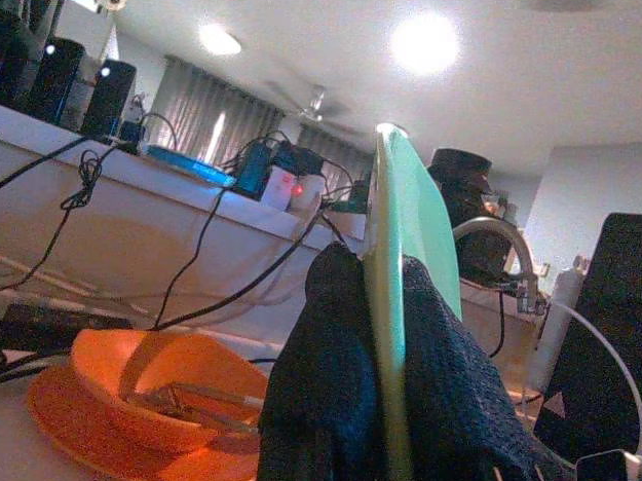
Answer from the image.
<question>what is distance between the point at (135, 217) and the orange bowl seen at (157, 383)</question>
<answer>8.4 inches</answer>
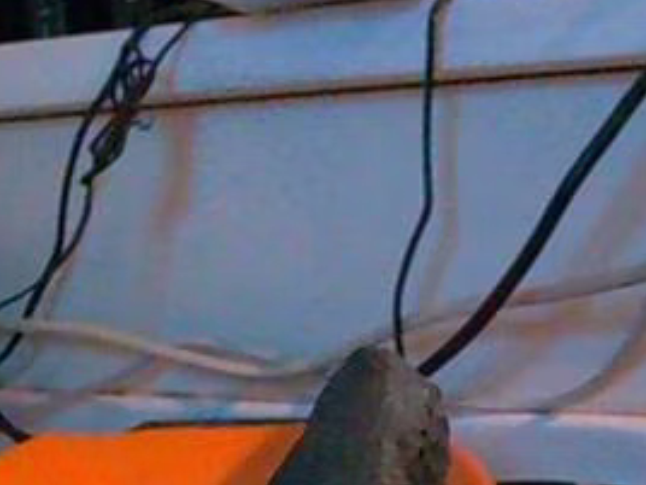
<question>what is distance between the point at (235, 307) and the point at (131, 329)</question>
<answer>2.9 inches</answer>
